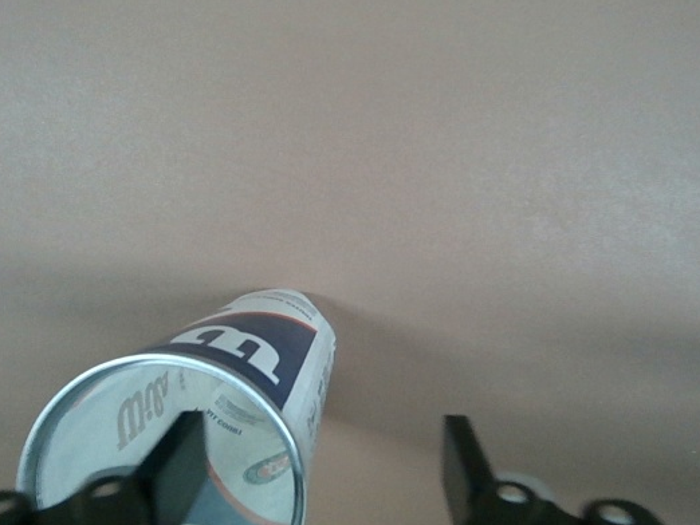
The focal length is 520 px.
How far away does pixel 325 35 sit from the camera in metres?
0.33

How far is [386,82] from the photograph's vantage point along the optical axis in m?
0.33

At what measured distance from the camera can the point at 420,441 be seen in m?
0.34

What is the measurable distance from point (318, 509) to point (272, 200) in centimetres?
20.8

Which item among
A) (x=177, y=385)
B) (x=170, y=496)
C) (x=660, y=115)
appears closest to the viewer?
(x=170, y=496)

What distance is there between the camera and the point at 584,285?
0.34 meters

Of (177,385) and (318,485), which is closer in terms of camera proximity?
(177,385)

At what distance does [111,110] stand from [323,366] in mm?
224

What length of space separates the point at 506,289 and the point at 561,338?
48mm

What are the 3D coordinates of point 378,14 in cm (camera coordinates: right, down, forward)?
(1.9, -16.0, 33.2)

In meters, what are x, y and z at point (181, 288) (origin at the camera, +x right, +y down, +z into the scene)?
(-0.111, 0.017, 0.343)

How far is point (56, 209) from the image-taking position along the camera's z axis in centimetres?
34.3

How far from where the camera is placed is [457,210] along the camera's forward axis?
1.103ft

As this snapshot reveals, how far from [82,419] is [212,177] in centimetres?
20.4

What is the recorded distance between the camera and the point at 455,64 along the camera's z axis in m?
0.33

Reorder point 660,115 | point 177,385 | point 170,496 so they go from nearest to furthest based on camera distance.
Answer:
point 170,496
point 177,385
point 660,115

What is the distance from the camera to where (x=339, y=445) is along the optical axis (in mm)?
345

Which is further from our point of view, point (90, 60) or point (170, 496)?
point (90, 60)

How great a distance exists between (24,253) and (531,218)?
1.097 feet

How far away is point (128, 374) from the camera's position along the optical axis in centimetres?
18.8

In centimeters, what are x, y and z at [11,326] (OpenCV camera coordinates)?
(-22.6, 4.2, 34.7)

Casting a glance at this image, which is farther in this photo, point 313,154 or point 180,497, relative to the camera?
point 313,154

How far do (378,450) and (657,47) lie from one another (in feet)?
1.05
